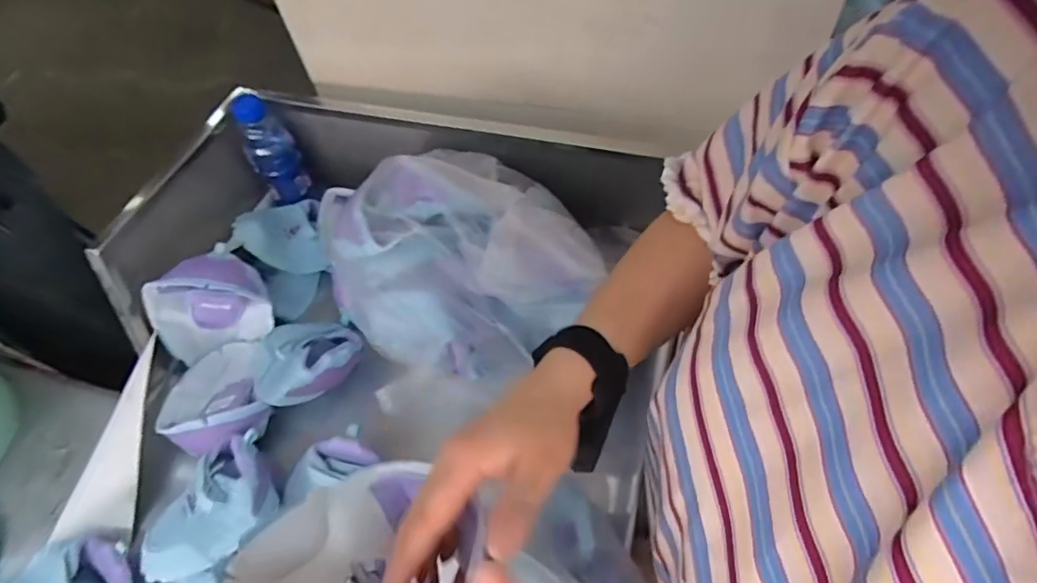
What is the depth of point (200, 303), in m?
0.668
